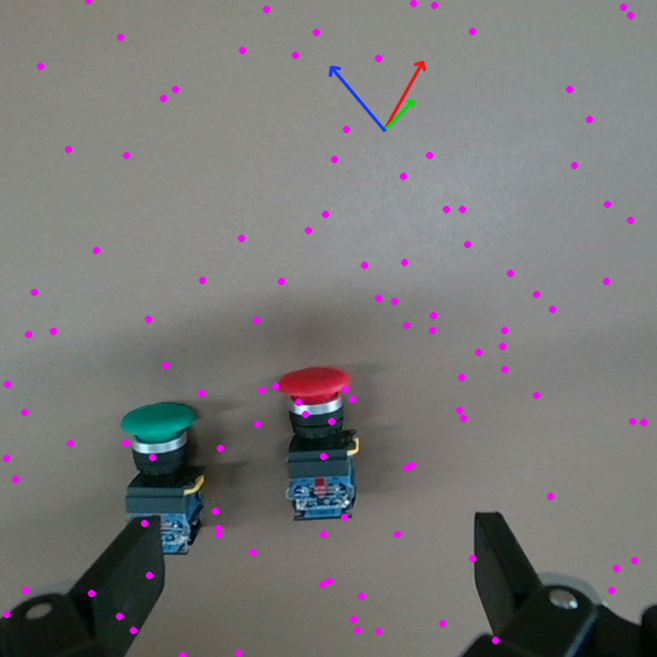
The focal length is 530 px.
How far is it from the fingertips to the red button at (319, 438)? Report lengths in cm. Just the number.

13.1

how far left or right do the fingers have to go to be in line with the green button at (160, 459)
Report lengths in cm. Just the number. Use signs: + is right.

-9.3

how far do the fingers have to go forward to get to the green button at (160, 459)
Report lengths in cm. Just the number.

12.3

